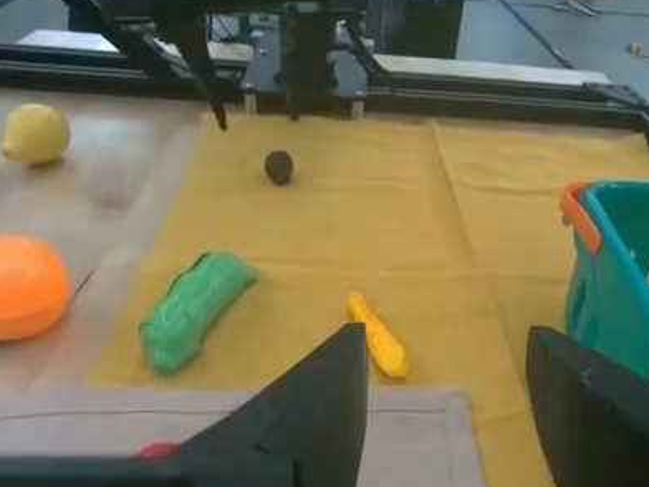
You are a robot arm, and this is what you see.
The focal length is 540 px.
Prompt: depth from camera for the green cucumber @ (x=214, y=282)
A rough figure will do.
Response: About 30 centimetres.

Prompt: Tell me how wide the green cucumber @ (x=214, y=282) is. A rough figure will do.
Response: About 3 centimetres.

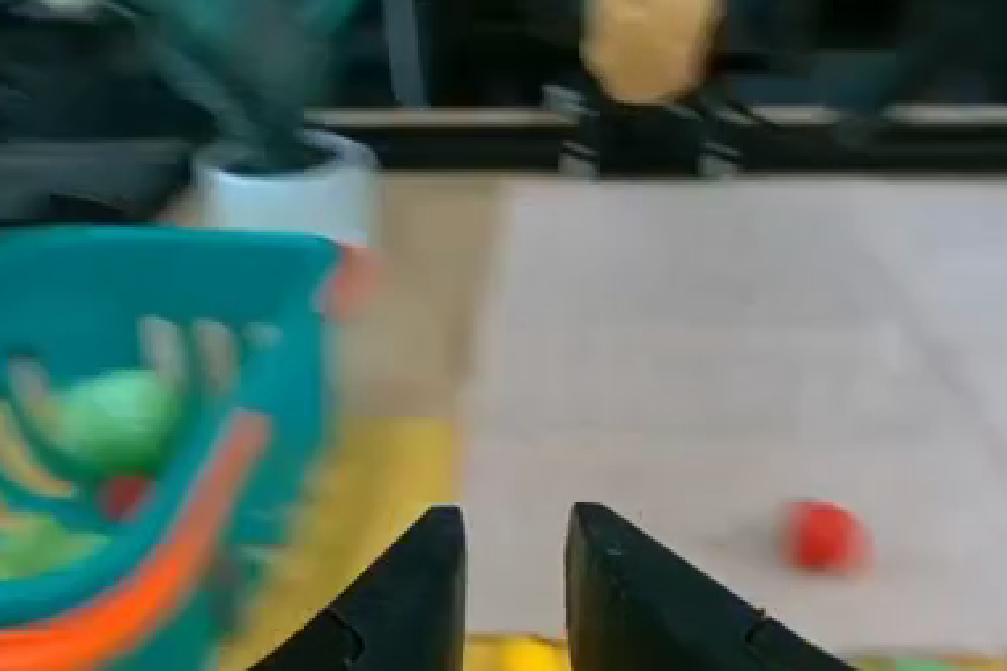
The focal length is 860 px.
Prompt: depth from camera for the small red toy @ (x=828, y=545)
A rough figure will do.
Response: About 30 centimetres.

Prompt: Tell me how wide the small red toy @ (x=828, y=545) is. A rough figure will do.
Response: About 3 centimetres.

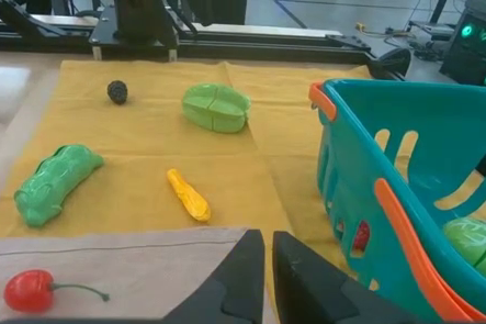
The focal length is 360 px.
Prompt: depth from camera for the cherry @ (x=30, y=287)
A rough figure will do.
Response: About 20 centimetres.

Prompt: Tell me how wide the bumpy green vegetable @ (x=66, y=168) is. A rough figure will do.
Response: About 3 centimetres.

